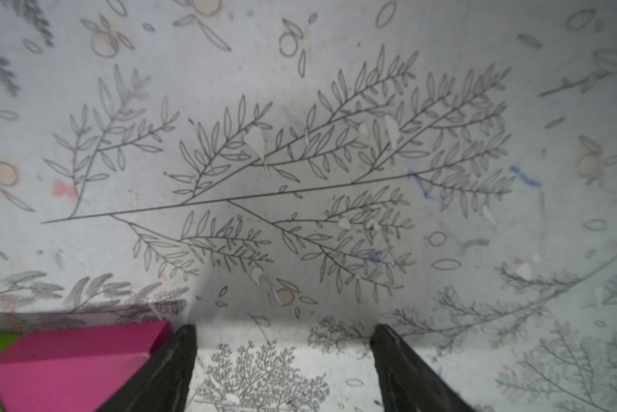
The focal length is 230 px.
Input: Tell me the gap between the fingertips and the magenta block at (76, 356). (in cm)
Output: 7.7 cm
